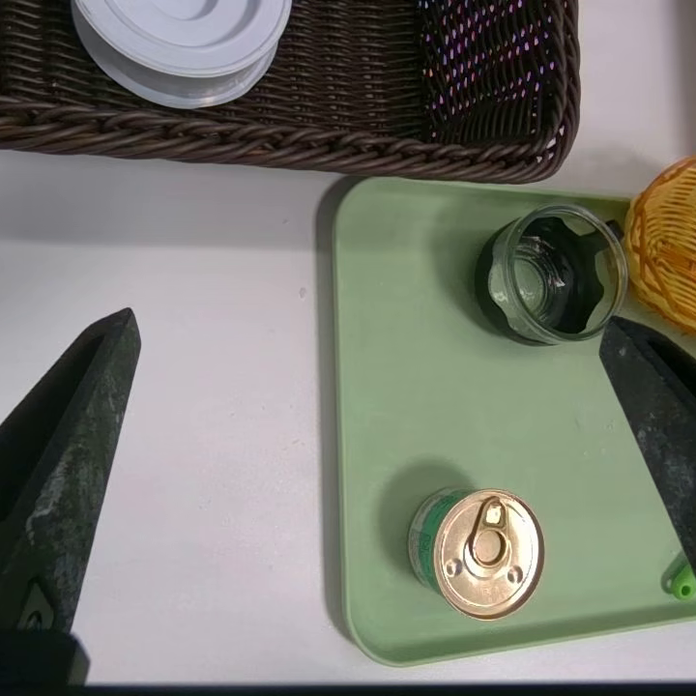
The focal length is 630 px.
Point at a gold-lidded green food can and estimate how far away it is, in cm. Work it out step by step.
Location: (473, 539)
Endpoints: (409, 552), (542, 555)
Size in pixels = sqrt((542 - 409)**2 + (555 - 552)**2) = 133 px
True size ~ 7.0 cm
Depth = focal length * true size / size in pixels = 630 * 7.0 / 133 = 33.2 cm
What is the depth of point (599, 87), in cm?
42.3
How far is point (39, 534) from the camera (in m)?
0.07
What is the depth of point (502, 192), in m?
0.38
